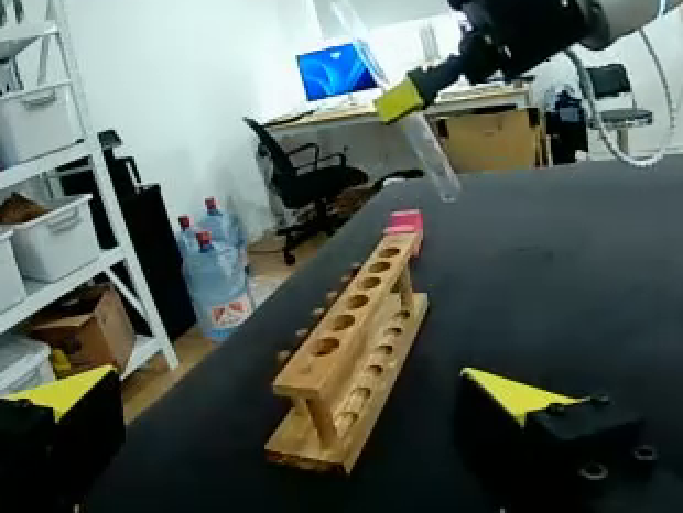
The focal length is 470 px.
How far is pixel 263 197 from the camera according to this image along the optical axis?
3.11 m

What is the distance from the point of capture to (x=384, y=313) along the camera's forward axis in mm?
453

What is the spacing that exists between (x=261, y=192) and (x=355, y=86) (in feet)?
3.12

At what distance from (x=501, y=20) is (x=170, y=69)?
2.42 metres

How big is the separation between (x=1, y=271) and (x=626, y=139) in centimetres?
329.3

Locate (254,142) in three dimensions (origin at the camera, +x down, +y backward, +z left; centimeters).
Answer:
(-75.7, -297.3, 57.2)

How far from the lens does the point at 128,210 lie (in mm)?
1817

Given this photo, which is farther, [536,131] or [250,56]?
[250,56]

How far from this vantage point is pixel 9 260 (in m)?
1.18

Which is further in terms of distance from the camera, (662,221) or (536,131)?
(536,131)

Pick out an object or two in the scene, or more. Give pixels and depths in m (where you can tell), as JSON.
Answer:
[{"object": "rack", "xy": [353, 348], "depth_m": 0.334}, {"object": "tube", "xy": [435, 159]}]

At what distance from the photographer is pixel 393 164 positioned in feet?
9.79

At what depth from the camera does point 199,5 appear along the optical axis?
2.42 m

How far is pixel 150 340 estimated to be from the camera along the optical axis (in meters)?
1.77

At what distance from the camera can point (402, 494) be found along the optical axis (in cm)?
28.3

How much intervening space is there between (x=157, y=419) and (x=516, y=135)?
7.472 feet

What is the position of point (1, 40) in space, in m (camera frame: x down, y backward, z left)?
(-0.707, -1.124, 1.135)

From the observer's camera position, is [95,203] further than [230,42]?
No
